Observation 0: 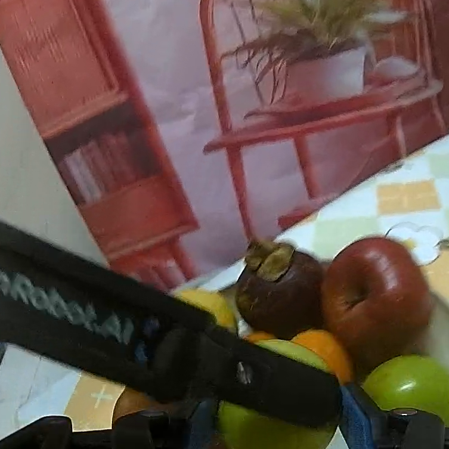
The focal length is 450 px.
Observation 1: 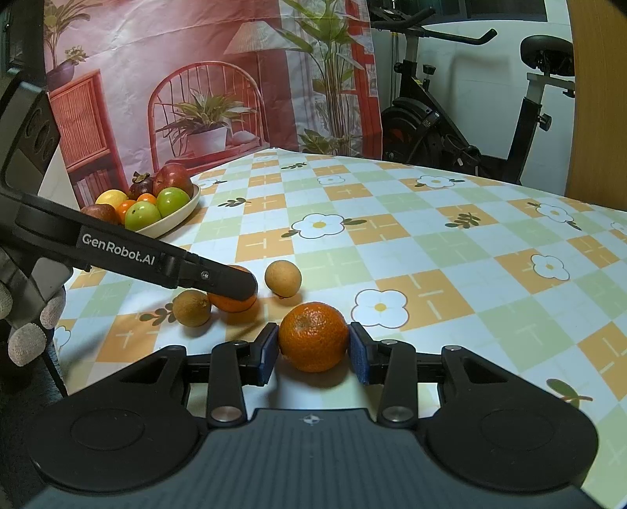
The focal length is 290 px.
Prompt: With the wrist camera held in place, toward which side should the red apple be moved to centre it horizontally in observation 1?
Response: right

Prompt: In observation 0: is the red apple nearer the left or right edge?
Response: right

